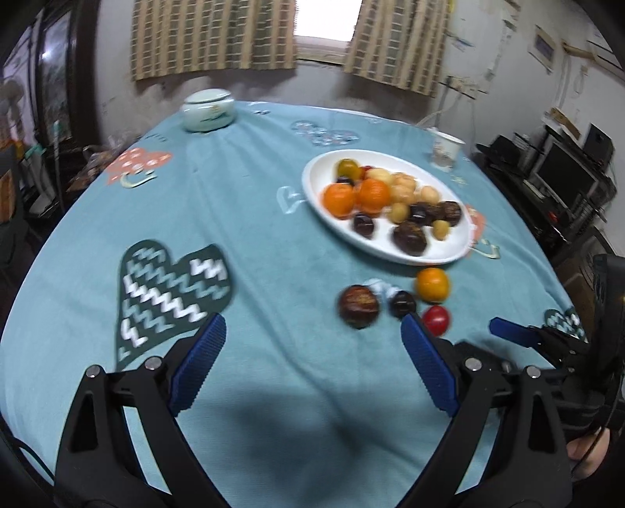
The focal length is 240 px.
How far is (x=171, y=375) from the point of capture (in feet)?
0.21

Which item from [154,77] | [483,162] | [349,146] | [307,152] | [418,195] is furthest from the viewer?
[483,162]

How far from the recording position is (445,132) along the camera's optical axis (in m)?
1.08

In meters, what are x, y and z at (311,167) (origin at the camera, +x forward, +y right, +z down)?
(0.324, -0.001, -0.112)

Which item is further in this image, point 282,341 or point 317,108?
point 317,108

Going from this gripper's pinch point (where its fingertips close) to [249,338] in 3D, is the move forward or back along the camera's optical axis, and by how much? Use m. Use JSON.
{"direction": "forward", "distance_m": 0.057}

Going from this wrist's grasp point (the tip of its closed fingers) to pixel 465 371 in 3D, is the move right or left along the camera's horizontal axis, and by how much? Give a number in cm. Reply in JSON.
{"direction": "right", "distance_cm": 5.3}

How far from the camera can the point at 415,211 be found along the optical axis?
0.30m

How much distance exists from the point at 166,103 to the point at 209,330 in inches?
53.97

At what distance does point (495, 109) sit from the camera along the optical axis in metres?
0.92

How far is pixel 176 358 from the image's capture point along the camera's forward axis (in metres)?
0.07

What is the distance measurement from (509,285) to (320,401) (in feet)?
1.01

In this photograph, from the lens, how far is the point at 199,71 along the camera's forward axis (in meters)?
0.85

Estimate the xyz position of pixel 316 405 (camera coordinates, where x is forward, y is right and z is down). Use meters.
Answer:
(0.156, 0.003, 0.121)

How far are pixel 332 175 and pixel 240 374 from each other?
0.30 metres

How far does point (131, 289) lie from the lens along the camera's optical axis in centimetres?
19.3

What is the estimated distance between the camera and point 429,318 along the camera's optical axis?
0.20 m

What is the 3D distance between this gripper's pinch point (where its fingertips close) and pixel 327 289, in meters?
0.10

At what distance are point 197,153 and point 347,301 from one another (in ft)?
1.22

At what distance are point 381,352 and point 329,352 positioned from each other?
4.8 cm

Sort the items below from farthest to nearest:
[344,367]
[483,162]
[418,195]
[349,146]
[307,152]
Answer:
[483,162] > [349,146] > [307,152] > [418,195] > [344,367]

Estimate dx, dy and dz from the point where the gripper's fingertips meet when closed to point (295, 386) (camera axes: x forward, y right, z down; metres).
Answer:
(0.034, -0.013, 0.073)

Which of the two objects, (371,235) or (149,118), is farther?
(149,118)

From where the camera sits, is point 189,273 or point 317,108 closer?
point 189,273

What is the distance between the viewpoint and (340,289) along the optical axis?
236 millimetres

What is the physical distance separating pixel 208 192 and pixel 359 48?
94.7 centimetres

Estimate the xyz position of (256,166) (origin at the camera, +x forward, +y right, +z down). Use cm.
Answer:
(37.0, -9.2, -13.4)
